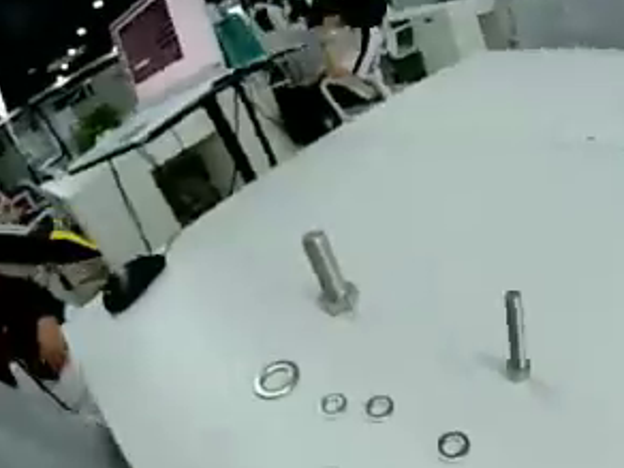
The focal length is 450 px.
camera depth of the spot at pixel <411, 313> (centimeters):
31.8
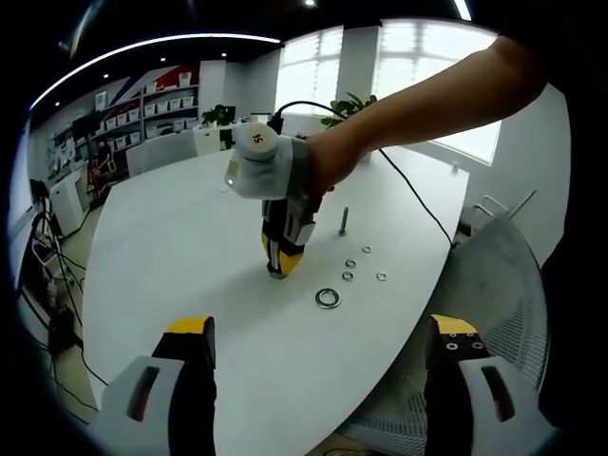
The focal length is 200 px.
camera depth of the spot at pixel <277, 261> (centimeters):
28.6
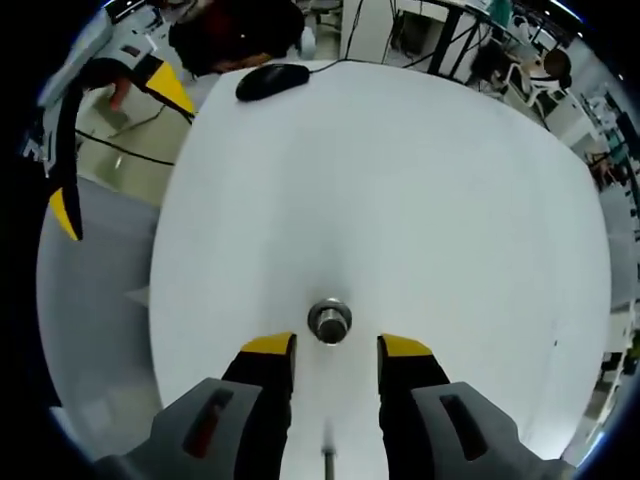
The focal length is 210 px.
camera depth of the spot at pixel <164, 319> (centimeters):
17.6
